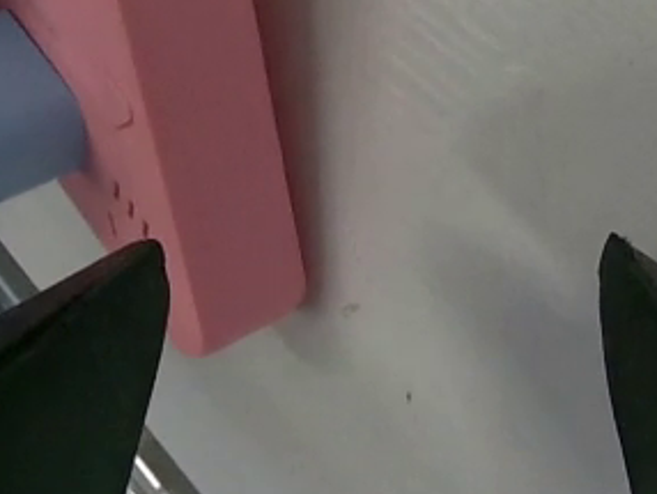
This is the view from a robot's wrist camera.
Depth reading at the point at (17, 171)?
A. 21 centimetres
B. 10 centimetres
A
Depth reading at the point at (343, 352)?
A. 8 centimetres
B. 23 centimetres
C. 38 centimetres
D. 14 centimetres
B
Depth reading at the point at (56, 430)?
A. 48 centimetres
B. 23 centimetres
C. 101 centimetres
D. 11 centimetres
D
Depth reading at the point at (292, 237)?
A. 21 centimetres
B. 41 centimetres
A
